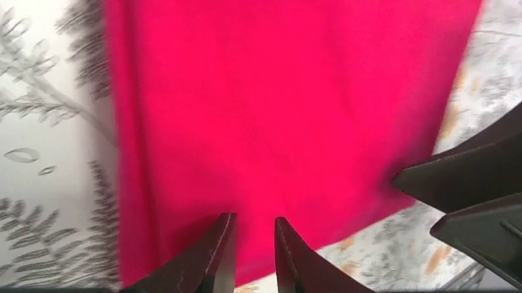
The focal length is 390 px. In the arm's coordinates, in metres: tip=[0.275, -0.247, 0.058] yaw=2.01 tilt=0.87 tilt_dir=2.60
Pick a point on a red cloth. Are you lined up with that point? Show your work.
Red cloth: at (285, 64)
Going straight down, the gripper lands at: (216, 203)
Gap right in the image ≈ 0.035 m
Gap up in the image ≈ 0.054 m
Image right, in the arm's axes = (cos(yaw), sin(yaw)) = (cos(2.01), sin(2.01)) = (-0.425, 0.905)
Image up, in the arm's axes = (-sin(yaw), cos(yaw)) = (-0.905, -0.425)
Move = gap right × image right + gap up × image up = 0.035 × (-0.425, 0.905) + 0.054 × (-0.905, -0.425) = (-0.064, 0.009) m
New position = tip + move = (0.275, -0.247) + (-0.064, 0.009) = (0.211, -0.238) m
Distance to move = √((-0.064)² + 0.009²) = 0.065 m
Lined up (within 0.02 m)? 0.065 ≥ 0.02, so no
